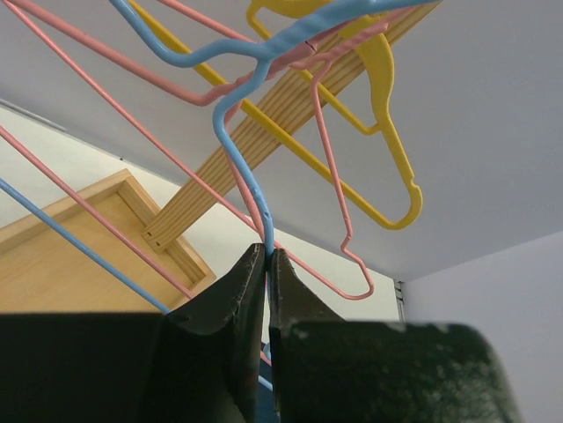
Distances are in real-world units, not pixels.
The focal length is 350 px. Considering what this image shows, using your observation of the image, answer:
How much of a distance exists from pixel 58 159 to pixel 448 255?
90.9cm

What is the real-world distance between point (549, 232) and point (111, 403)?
1022mm

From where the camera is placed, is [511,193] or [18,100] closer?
[18,100]

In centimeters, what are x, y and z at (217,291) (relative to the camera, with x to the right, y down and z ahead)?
(-1.7, 2.1, 9.4)

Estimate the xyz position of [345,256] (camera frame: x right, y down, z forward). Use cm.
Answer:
(17.5, 11.1, 92.6)

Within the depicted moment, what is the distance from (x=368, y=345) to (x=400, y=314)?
105.1 centimetres

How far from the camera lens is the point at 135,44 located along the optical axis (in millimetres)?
455

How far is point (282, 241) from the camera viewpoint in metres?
0.804

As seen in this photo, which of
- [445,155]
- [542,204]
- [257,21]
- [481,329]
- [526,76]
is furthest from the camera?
[481,329]

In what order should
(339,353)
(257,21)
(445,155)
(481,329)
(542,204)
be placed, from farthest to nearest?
(481,329)
(542,204)
(445,155)
(257,21)
(339,353)

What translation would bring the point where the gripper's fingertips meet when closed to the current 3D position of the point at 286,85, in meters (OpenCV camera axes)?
(0.011, -0.139, 0.177)

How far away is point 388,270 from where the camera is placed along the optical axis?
39.94 inches

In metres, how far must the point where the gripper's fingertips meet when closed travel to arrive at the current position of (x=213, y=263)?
0.527

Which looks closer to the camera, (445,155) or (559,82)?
(559,82)

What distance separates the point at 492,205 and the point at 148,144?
707mm

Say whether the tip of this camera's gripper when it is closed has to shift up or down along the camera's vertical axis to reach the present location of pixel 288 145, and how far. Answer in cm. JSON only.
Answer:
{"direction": "up", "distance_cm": 8.8}

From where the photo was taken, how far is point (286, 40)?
9.8 centimetres

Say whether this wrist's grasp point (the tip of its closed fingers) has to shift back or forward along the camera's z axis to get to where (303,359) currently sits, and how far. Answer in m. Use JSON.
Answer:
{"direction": "back", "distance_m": 0.118}

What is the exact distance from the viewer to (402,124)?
556 millimetres

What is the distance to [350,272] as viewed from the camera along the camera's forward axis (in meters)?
0.915

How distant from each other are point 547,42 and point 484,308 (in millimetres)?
667

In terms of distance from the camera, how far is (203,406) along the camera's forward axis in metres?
0.052

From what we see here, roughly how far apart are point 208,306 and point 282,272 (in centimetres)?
3.2

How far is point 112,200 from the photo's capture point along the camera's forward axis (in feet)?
1.884

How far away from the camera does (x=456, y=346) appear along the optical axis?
0.107 ft

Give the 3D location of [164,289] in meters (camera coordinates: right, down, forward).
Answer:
(-0.190, 0.121, 0.567)

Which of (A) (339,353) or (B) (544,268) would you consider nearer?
(A) (339,353)
